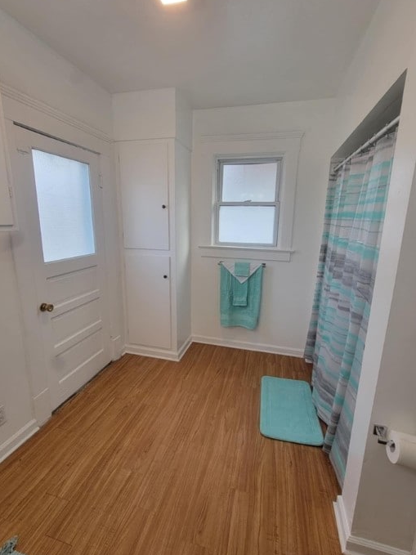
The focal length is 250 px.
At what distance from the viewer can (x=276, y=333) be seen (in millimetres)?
2795

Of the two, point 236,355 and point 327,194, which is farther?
point 236,355

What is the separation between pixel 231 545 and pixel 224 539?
0.13ft

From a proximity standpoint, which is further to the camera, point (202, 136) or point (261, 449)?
point (202, 136)

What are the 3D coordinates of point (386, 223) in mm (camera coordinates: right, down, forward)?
(730, -221, 1027)

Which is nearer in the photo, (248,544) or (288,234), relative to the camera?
(248,544)

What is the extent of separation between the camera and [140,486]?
1406 millimetres

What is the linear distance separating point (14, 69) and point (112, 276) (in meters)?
1.59

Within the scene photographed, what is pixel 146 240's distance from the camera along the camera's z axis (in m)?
2.47

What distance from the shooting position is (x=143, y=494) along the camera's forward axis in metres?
1.37

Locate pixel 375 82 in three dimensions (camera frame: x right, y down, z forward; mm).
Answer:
(855, -992, 1275)

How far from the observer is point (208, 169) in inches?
104

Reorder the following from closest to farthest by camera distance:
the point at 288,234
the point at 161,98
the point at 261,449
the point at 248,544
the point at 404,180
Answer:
the point at 404,180 → the point at 248,544 → the point at 261,449 → the point at 161,98 → the point at 288,234

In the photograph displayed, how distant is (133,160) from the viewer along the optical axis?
7.66 feet

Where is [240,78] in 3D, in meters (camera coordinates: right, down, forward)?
(0.26, -1.58, 1.98)

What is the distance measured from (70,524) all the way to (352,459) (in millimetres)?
1402

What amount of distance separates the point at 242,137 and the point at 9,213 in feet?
6.92

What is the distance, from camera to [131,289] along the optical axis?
2.63m

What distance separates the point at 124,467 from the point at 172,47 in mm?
2672

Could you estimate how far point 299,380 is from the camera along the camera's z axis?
2.36 metres

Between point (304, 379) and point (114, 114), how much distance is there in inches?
120

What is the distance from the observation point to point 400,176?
940 mm

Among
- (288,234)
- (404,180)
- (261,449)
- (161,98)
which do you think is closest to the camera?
(404,180)
